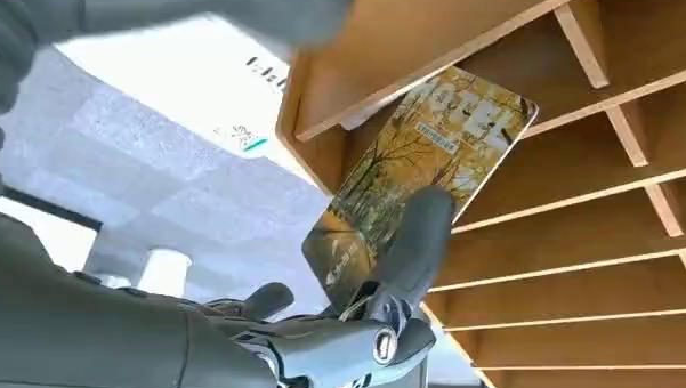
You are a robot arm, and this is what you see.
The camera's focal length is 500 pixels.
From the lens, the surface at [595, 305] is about 6 inches away.
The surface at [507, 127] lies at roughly 5 inches from the camera.
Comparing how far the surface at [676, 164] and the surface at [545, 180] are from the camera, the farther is the surface at [545, 180].
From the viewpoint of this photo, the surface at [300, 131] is 6 inches away.
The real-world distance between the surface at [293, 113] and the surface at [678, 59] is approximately 4 inches.
